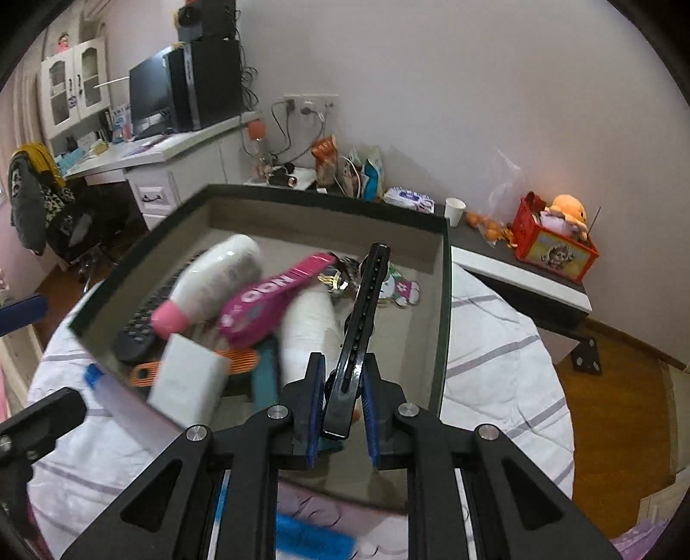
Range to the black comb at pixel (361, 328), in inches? About 4.6 inches
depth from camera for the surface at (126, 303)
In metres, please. About 0.195 metres
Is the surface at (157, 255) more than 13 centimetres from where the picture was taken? Yes
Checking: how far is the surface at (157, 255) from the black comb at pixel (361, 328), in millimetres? About 237 millimetres
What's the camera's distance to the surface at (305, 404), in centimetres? About 8.4 centimetres
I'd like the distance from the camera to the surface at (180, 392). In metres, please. About 0.128 metres
